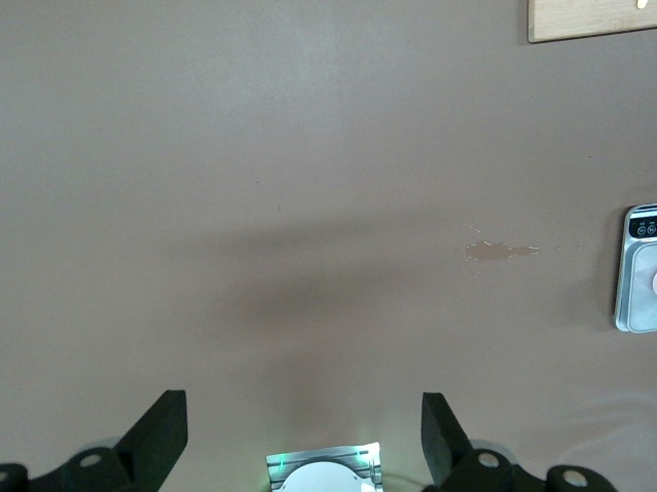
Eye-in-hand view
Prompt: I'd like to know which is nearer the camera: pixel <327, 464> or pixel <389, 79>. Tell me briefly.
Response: From the camera's viewpoint, the closer of pixel <327, 464> and pixel <389, 79> is pixel <389, 79>.

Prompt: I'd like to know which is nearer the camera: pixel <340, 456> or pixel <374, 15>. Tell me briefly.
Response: From the camera's viewpoint, the closer of pixel <340, 456> and pixel <374, 15> is pixel <374, 15>.

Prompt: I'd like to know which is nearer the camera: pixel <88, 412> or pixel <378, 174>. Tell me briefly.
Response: From the camera's viewpoint, the closer of pixel <88, 412> and pixel <378, 174> is pixel <378, 174>.

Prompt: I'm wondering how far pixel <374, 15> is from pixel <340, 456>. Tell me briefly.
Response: The distance from pixel <340, 456> to pixel <374, 15> is 68.4 cm.

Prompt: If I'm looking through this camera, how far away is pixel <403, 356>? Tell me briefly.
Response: Relative to the camera, pixel <403, 356> sits at a depth of 63.5 cm.

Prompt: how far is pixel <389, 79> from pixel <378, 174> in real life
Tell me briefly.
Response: The Euclidean distance from pixel <378, 174> to pixel <389, 79> measures 12.2 cm.

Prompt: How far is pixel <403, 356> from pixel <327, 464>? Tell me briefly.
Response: The straight-line distance between pixel <403, 356> and pixel <327, 464> is 23.4 cm.

